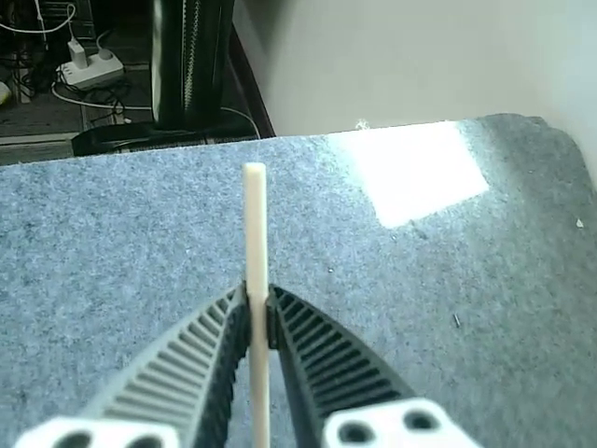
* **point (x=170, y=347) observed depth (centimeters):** 9.6
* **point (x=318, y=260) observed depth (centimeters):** 31.5
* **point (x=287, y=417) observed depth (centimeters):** 26.2
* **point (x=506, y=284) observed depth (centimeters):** 33.6
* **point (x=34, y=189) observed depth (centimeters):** 30.0
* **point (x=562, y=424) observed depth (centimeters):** 29.0
